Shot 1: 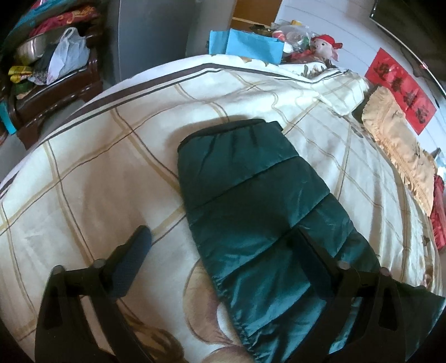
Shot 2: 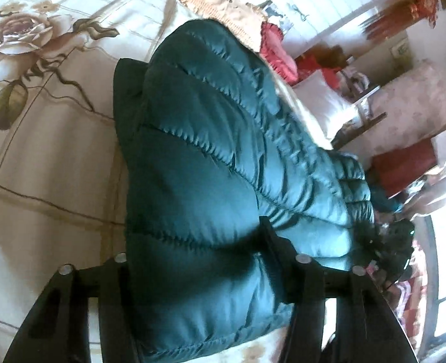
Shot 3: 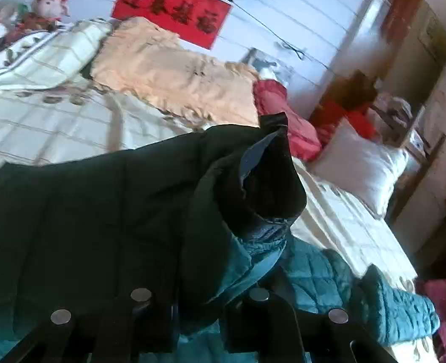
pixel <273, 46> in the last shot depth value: 1.13 m.
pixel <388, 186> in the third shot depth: 0.91 m.
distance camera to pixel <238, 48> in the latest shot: 1.12 m.
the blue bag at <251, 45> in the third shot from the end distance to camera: 0.48 m.
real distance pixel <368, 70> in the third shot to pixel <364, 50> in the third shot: 0.13 m.
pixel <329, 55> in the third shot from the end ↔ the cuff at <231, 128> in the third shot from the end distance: 0.93 m.
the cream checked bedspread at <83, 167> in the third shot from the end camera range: 0.13 m.
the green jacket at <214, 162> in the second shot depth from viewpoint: 0.10 m.
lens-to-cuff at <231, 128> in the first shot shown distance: 0.15 m.
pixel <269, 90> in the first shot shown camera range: 0.23 m.
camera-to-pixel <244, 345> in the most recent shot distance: 0.07 m.
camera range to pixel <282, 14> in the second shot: 0.89 m.
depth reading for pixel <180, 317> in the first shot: 0.09 m.
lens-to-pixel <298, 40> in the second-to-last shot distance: 1.06 m.
